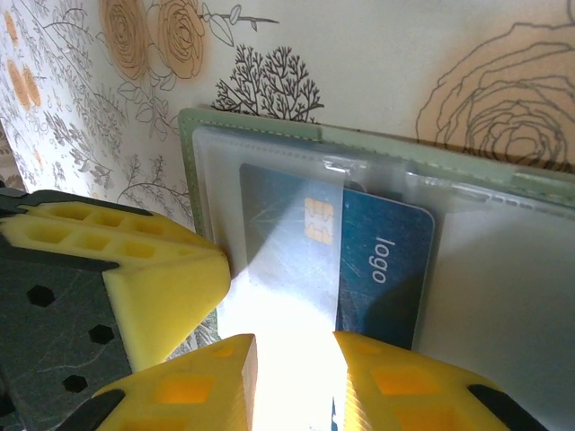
In terms of depth, which comes first from the camera: the card holder at 186,153 or the spot at pixel 485,169?
=> spot at pixel 485,169
I want the one farther from the camera, the spot at pixel 246,28 or the spot at pixel 155,136.
=> spot at pixel 155,136
the blue credit card at 386,260 further than 4 centimetres from cam
Answer yes or no.
=> Yes.
